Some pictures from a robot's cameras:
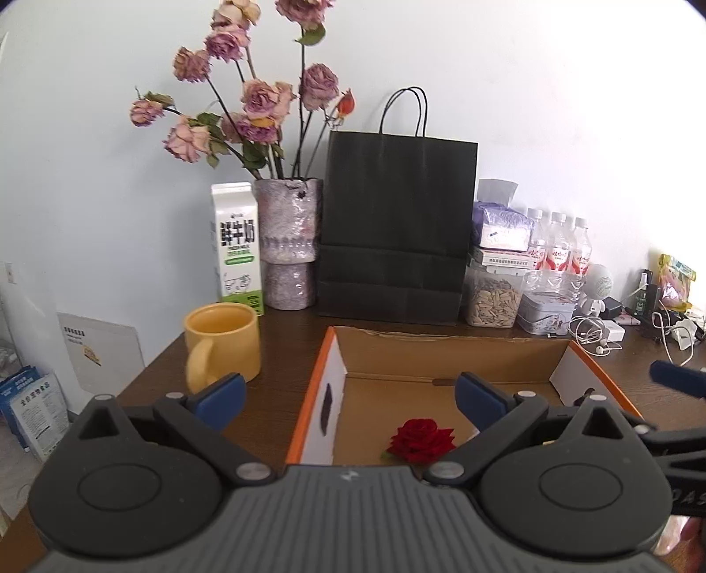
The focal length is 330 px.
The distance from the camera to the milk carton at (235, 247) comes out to 519 millimeters.
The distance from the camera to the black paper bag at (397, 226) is 546 millimeters.
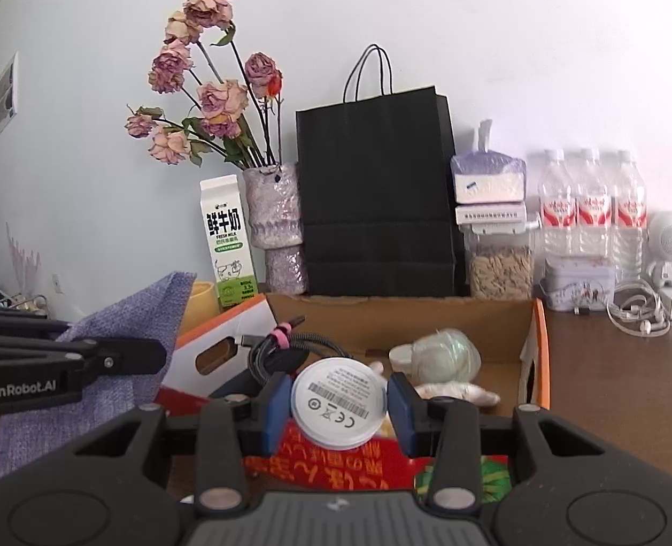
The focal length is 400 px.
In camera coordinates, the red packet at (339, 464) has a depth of 221 millimeters.
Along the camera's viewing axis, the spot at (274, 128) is 763 millimeters out.
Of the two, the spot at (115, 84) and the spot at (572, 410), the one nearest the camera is the spot at (572, 410).
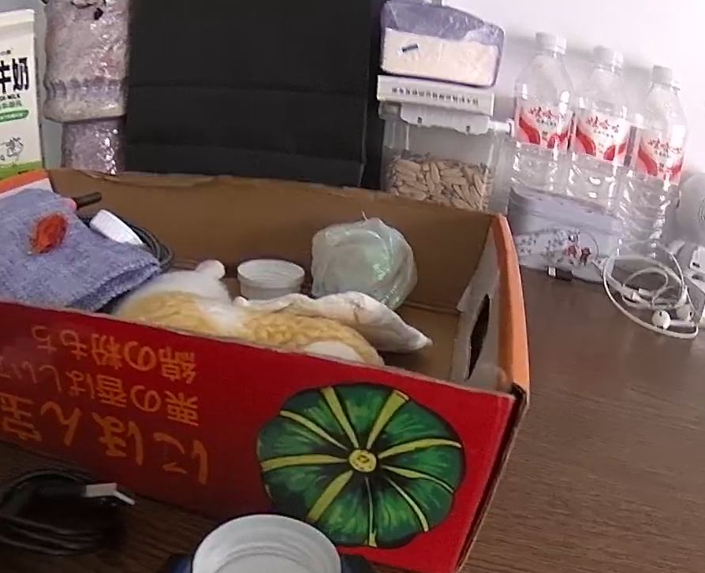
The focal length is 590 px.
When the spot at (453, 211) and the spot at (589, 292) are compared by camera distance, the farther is the spot at (589, 292).
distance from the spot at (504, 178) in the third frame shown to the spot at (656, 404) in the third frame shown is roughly 315 millimeters
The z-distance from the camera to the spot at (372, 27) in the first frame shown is 510 millimeters.
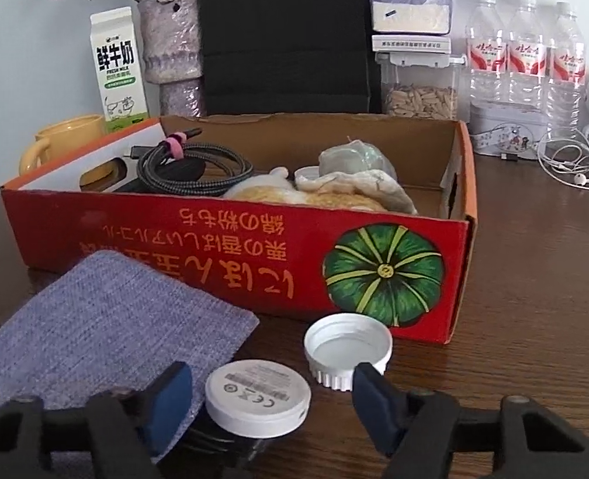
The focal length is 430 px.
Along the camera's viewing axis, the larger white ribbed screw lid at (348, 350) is 199 millimeters out.
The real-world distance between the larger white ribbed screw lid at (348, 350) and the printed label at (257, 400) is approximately 63 millimeters.
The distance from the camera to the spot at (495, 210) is 366 millimeters.
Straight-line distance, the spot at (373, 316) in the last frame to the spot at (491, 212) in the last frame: 209 millimeters.
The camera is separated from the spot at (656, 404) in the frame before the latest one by 312 millimeters.
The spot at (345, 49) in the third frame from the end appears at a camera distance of 670 millimeters.
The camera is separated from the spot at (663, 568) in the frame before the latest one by 184 millimeters.
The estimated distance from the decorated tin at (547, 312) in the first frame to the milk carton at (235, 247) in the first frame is 571 millimeters.
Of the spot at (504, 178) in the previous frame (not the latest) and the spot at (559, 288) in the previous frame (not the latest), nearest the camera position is the spot at (559, 288) in the previous frame (not the latest).
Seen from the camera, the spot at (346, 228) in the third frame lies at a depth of 324 millimeters.
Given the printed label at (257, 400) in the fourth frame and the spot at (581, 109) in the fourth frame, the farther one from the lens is the spot at (581, 109) in the fourth frame.
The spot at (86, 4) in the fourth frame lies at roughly 761 millimeters from the camera.
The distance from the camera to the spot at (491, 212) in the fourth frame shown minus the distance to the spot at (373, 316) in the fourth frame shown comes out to 145 millimeters.
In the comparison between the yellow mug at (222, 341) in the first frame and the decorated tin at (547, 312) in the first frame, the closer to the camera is the yellow mug.
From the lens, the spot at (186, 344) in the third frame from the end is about 378 millimeters away.
